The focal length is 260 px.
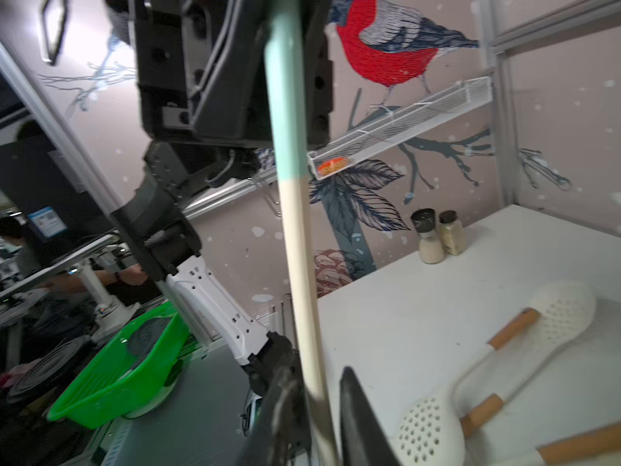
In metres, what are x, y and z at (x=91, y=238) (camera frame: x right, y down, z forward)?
(-0.644, 0.015, 0.769)

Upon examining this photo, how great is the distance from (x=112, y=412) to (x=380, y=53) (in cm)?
105.6

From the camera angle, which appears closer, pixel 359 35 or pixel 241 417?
pixel 241 417

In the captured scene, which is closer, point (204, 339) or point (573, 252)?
point (573, 252)

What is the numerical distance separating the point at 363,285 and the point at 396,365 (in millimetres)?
256

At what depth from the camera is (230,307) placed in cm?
45.9

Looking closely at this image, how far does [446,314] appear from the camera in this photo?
556 millimetres

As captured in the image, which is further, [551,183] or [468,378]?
[551,183]

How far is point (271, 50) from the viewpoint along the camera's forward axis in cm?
8.0

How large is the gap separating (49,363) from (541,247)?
6.472ft

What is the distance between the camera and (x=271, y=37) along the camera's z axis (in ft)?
0.262

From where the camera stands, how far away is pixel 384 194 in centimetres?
77.1

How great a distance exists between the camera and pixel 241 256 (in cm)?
76.8

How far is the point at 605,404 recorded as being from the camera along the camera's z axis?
34.4 cm

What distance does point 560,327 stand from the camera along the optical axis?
16.09 inches

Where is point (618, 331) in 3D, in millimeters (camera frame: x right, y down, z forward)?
(478, 142, 405)

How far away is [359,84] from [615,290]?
25.31 inches

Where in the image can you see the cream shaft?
(297, 241)
